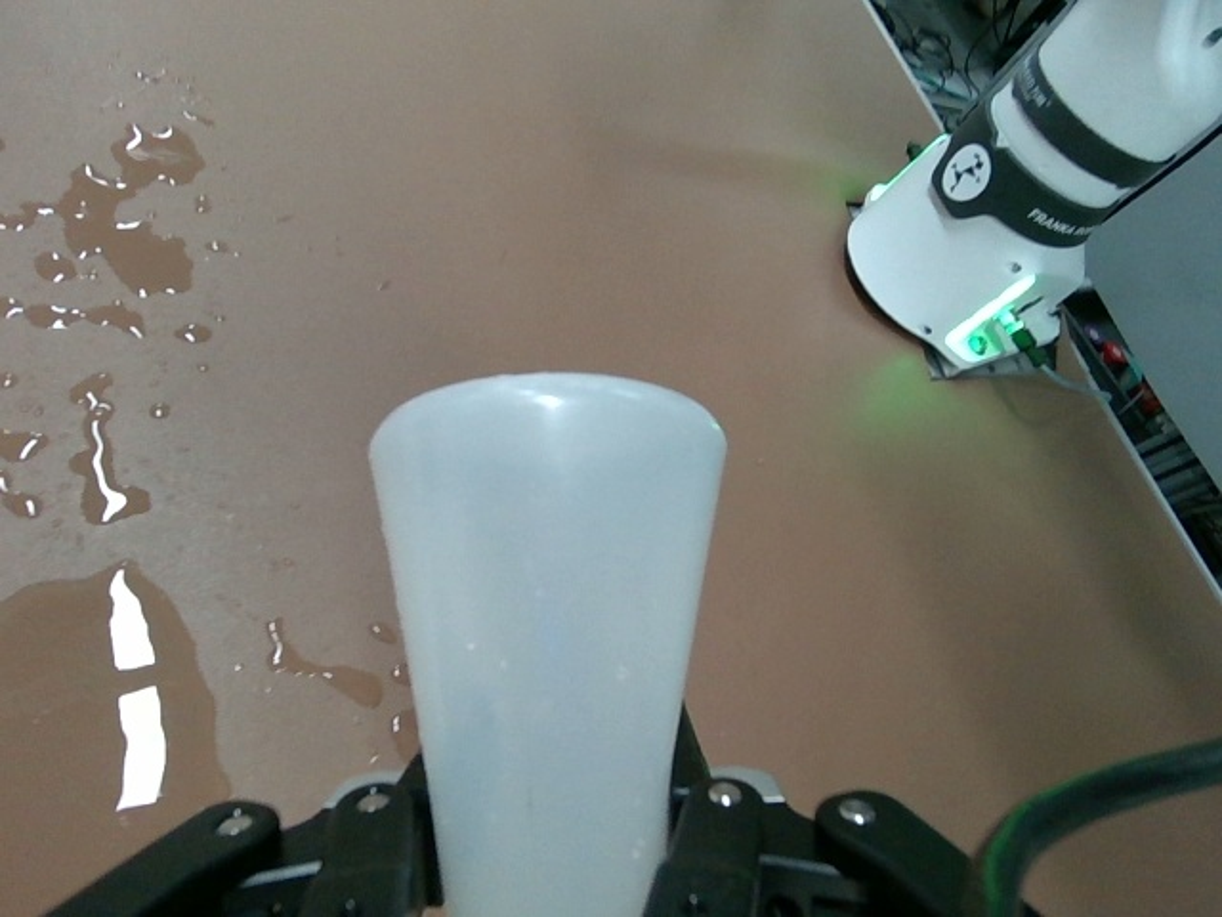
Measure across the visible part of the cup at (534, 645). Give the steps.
Physical span ~ 5.0 cm
Edges: (407, 645), (690, 645)
Span in the image = 690 - 407 = 283 px
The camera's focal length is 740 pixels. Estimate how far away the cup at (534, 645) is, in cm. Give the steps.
Distance from the camera = focal length * physical span / span in the image = 740 * 5.0 / 283 = 13.1 cm
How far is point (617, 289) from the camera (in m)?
0.505
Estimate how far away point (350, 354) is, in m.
0.407
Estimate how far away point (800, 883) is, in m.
0.104
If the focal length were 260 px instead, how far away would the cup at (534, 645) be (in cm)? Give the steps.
Distance from the camera = focal length * physical span / span in the image = 260 * 5.0 / 283 = 4.6 cm
